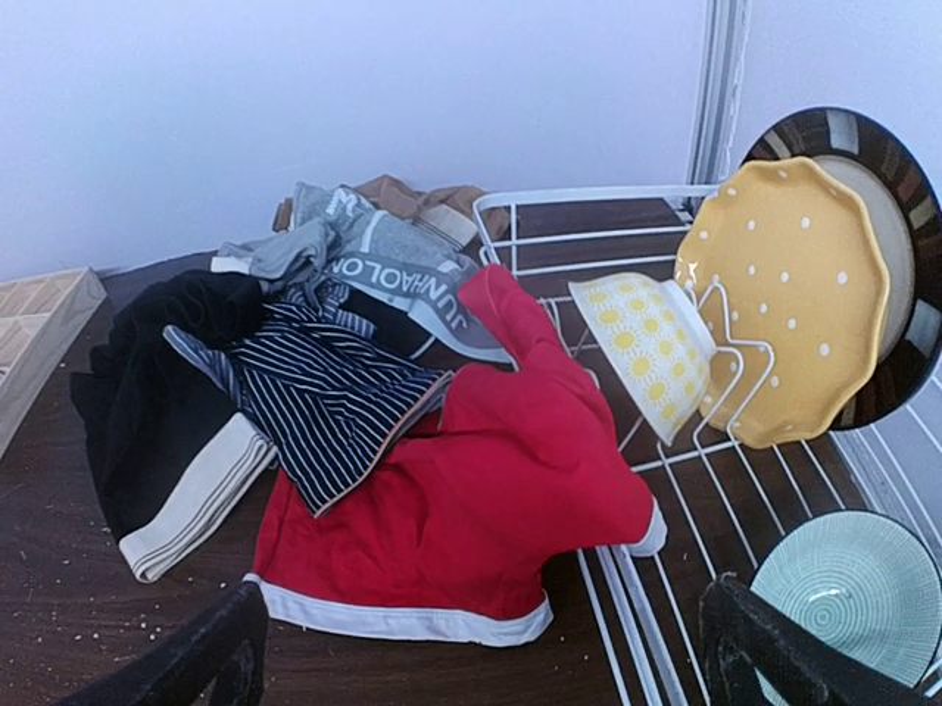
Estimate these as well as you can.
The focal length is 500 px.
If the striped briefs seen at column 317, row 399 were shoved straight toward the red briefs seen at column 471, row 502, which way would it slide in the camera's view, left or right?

Right.

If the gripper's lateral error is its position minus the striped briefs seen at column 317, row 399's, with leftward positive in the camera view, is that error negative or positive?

Negative.

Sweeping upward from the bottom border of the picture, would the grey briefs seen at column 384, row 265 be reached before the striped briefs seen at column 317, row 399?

No.

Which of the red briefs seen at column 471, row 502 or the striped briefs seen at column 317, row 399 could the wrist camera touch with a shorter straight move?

The red briefs.

